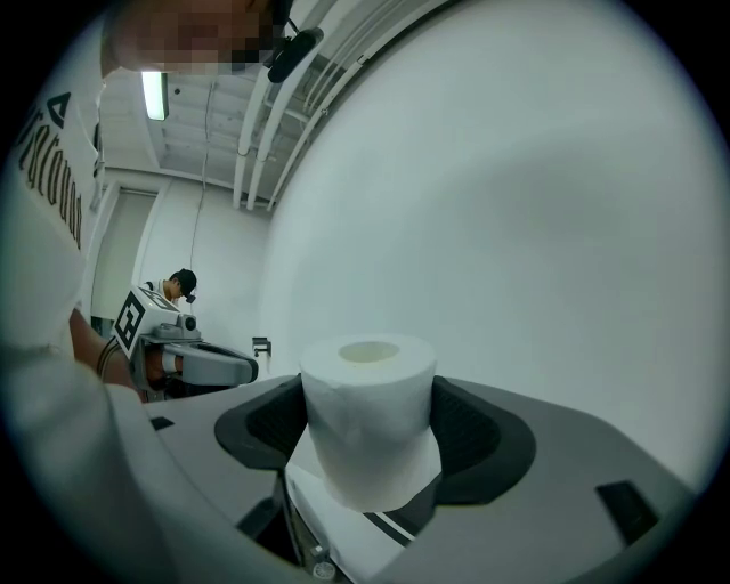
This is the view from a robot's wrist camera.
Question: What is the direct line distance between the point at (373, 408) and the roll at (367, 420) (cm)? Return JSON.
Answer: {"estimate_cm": 0.7}

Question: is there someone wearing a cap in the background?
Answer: yes, a person in the background has a dark cap on.

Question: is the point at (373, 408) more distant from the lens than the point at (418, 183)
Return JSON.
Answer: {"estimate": false}

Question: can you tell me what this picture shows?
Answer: a gripper is holding a white paper roll in a white-walled room, with one person close by on the left and another in the background.

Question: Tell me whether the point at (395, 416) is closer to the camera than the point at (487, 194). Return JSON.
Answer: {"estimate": true}

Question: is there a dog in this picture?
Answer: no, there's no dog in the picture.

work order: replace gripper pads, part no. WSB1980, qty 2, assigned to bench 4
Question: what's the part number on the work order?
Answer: the part number is WSB1980.

